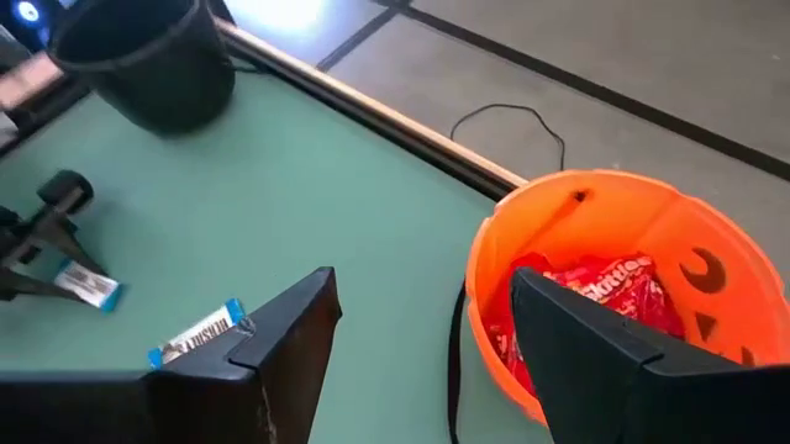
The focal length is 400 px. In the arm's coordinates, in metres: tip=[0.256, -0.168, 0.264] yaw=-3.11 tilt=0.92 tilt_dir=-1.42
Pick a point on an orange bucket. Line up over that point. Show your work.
Orange bucket: at (630, 218)
Spot straight below the gripper: (456, 410)
Offset right in the image ≈ 0.142 m
Offset up in the image ≈ 0.120 m
Image right, in the arm's axes = (cos(yaw), sin(yaw)) = (cos(-3.11), sin(-3.11)) = (-1.000, -0.032)
Image up, in the arm's axes = (-sin(yaw), cos(yaw)) = (0.032, -1.000)
Move = offset right × image right + offset up × image up = 0.142 × (-1.000, -0.032) + 0.120 × (0.032, -1.000) = (-0.138, -0.125) m
New position = tip + move = (0.256, -0.168) + (-0.138, -0.125) = (0.118, -0.293) m
Distance to move = √((-0.138)² + (-0.125)²) = 0.186 m
Lined up before moving (within 0.02 m)? 0.186 ≥ 0.02, so no
